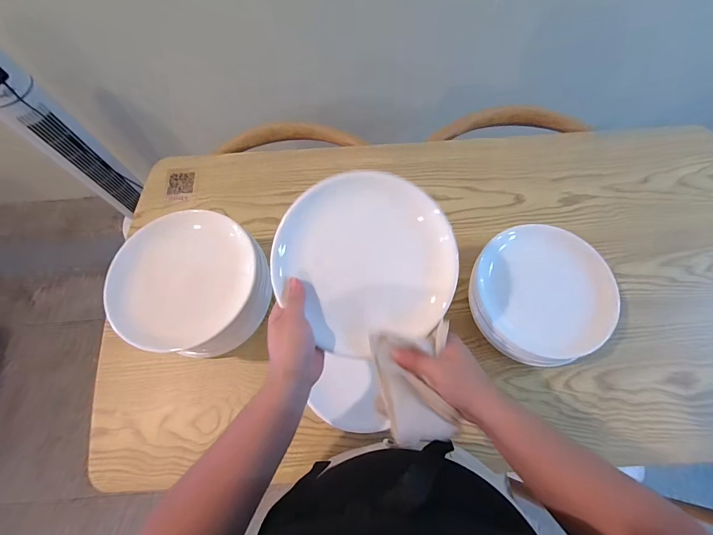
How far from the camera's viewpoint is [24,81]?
823 mm

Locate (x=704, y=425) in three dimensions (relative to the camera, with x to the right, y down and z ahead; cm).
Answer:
(50.7, 23.1, 49.8)

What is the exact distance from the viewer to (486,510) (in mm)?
403

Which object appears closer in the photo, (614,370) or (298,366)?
(298,366)

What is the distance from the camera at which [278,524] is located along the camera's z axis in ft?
1.246

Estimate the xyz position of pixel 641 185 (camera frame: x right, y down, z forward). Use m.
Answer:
(0.532, -0.153, 0.637)

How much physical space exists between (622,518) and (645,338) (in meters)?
0.385

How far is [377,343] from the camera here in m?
0.364

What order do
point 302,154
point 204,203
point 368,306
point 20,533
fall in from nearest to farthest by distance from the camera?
point 368,306
point 204,203
point 302,154
point 20,533

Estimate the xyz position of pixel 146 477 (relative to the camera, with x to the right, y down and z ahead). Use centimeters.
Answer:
(-31.1, 31.1, 50.6)

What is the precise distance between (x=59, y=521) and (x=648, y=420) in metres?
1.526

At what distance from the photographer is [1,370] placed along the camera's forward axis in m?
1.263

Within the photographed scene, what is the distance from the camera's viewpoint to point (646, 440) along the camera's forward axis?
49.2cm

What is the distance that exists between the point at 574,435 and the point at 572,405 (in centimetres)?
4.1

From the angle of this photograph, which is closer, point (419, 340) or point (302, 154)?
point (419, 340)

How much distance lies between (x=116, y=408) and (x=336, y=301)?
416 mm

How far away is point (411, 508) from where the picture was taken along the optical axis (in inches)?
11.29

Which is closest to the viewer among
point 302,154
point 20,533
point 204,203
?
point 204,203

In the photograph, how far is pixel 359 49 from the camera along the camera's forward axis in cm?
138.3

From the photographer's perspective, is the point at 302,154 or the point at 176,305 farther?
the point at 302,154

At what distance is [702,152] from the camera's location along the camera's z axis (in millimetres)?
658

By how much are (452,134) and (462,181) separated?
0.168 meters

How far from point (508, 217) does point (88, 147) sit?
119.0 cm
